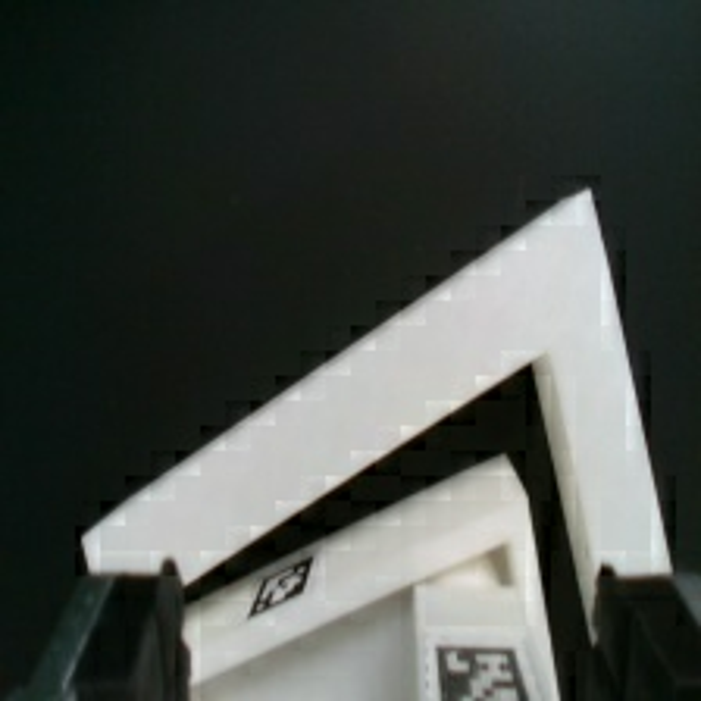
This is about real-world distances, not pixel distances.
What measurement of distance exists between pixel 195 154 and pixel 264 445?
70mm

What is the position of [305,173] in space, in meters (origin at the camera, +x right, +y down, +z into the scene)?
(-0.018, -0.034, 0.176)

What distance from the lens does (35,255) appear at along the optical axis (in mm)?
188

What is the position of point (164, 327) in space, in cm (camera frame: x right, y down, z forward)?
(-7.1, -0.4, 18.4)

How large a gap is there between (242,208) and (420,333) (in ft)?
0.241

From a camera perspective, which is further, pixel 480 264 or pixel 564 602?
pixel 564 602

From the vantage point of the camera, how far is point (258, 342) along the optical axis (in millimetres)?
180

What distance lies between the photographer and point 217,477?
0.504 ft

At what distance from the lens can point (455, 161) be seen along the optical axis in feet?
0.557

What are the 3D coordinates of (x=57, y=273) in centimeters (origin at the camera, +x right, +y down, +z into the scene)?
(-11.2, -1.5, 18.7)

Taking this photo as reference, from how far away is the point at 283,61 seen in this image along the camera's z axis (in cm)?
17.5

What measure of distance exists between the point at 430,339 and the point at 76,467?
0.139 m

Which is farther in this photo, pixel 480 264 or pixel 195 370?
pixel 195 370

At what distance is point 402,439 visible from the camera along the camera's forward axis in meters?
0.148

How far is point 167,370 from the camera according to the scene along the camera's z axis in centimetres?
18.5

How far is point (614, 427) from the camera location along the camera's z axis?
0.460ft

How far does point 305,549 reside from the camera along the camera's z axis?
0.179m

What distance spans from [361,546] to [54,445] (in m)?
0.121

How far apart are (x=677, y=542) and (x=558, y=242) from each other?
0.080 meters

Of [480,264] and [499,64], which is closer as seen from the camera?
[480,264]
